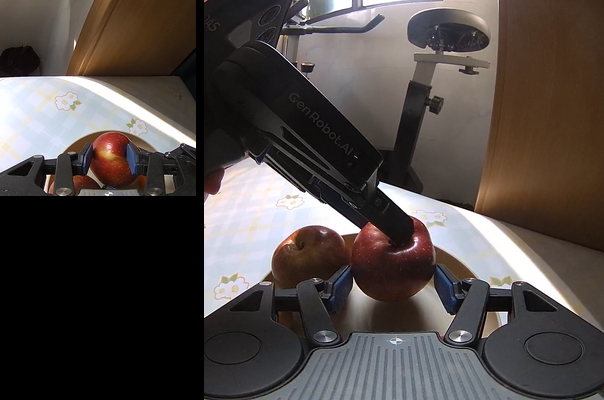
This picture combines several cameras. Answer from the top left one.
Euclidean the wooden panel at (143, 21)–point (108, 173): 292 millimeters
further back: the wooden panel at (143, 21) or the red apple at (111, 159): the wooden panel
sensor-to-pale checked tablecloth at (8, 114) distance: 200 millimeters
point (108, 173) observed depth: 122 millimeters
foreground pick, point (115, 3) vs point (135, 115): point (115, 3)
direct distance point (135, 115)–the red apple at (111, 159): 182 millimeters
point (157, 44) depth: 355 millimeters
